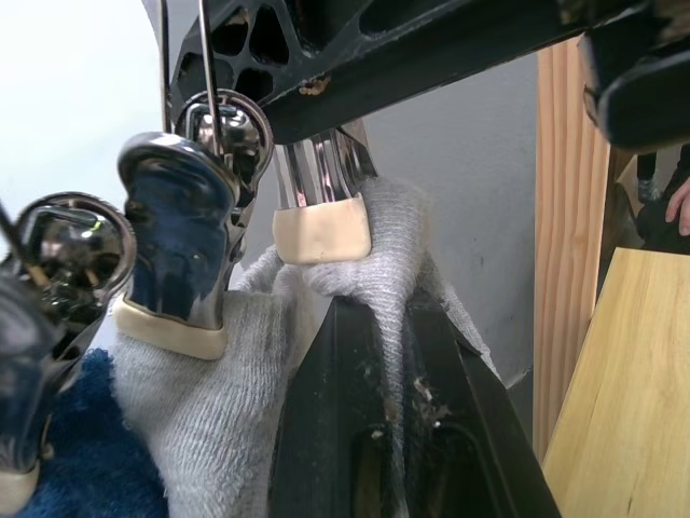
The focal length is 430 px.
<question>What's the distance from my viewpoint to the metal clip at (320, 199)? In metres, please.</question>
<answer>Close to 0.091 m.</answer>
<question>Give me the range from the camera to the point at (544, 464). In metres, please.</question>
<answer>It's about 0.243 m away.</answer>
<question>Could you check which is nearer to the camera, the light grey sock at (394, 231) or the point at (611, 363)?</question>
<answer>The light grey sock at (394, 231) is closest.</answer>
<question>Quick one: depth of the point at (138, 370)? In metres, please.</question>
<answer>Somewhere near 0.081 m.</answer>
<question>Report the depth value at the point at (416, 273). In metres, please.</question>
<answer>0.086 m or so.</answer>
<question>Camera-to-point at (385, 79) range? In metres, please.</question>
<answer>0.068 m, roughly.</answer>
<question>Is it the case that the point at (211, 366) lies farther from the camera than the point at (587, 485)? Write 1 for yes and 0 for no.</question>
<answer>0</answer>
